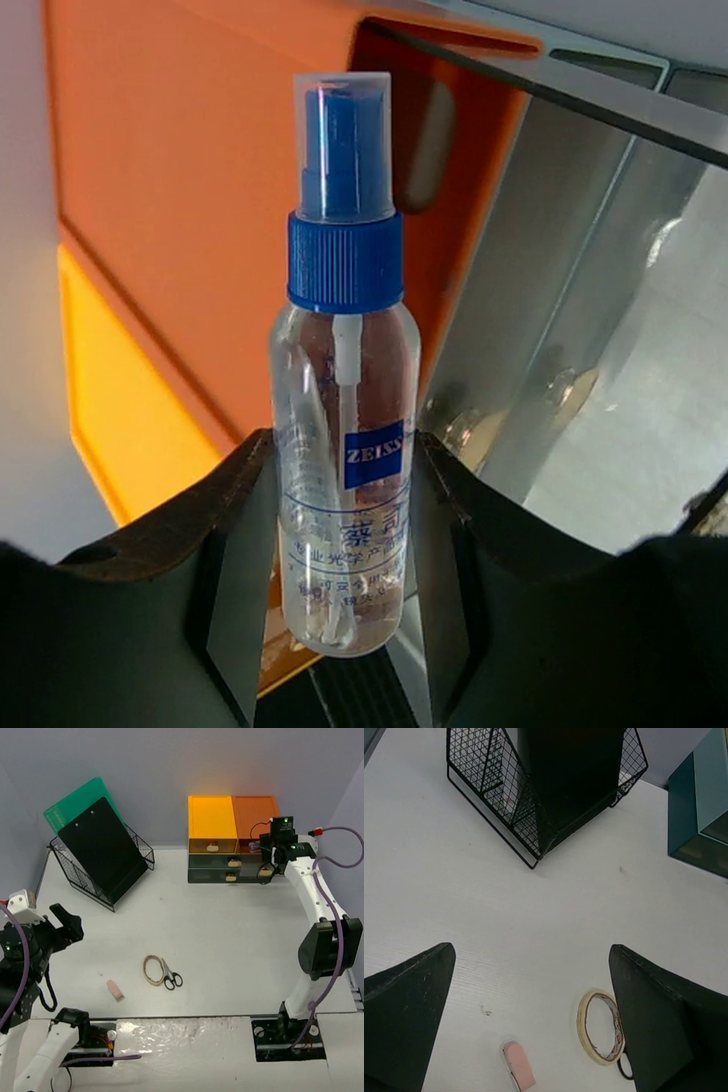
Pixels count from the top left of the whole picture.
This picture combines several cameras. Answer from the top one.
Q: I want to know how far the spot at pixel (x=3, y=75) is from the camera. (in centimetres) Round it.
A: 27 centimetres
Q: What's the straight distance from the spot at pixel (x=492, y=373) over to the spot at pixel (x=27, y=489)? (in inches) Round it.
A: 14 inches
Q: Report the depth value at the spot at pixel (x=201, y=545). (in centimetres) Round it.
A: 8 centimetres
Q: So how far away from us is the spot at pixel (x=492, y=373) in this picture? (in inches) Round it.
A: 11 inches
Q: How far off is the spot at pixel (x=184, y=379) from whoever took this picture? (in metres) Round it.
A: 0.24 metres
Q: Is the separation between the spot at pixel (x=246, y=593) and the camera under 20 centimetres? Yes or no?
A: yes
